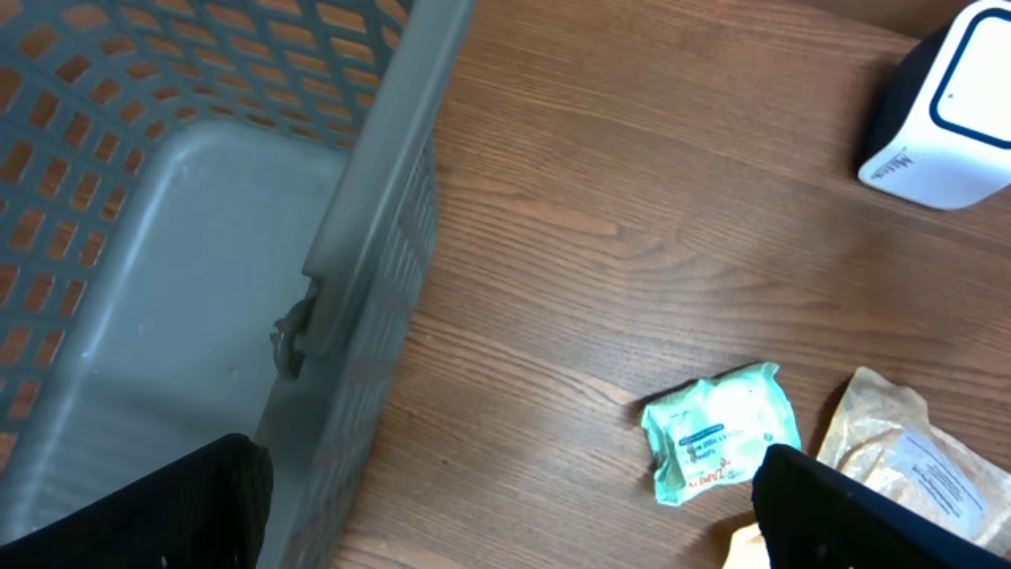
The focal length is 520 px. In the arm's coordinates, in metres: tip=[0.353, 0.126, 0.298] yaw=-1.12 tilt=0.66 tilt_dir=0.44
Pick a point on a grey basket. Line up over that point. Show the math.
Grey basket: at (215, 204)
Where the gripper would land: (500, 409)
Gap right in the picture ≈ -0.222 m
Gap up in the picture ≈ 0.153 m
Picture right, in the arm's axes = (cos(yaw), sin(yaw)) = (cos(-1.12), sin(-1.12)) = (0.436, -0.900)
Picture up, in the arm's axes = (-sin(yaw), cos(yaw)) = (0.900, 0.436)
Move = gap right × picture right + gap up × picture up = -0.222 × (0.436, -0.900) + 0.153 × (0.900, 0.436) = (0.041, 0.267) m
New position = tip + move = (0.353, 0.126) + (0.041, 0.267) = (0.394, 0.393) m
Length of the move = √(0.041² + 0.267²) = 0.270 m
Lined up before moving (within 0.02 m)? 0.270 ≥ 0.02, so no
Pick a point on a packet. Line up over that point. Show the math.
Packet: at (714, 424)
Where the gripper would land: (500, 409)
Gap right in the picture ≈ 0.154 m
Gap up in the picture ≈ -0.009 m
Picture right, in the arm's axes = (cos(yaw), sin(yaw)) = (cos(-1.12), sin(-1.12)) = (0.436, -0.900)
Picture up, in the arm's axes = (-sin(yaw), cos(yaw)) = (0.900, 0.436)
Move = gap right × picture right + gap up × picture up = 0.154 × (0.436, -0.900) + (-0.009) × (0.900, 0.436) = (0.059, -0.143) m
New position = tip + move = (0.353, 0.126) + (0.059, -0.143) = (0.412, -0.017) m
Length of the move = √(0.059² + (-0.143)²) = 0.155 m
Lined up before moving (within 0.02 m)? 0.155 ≥ 0.02, so no
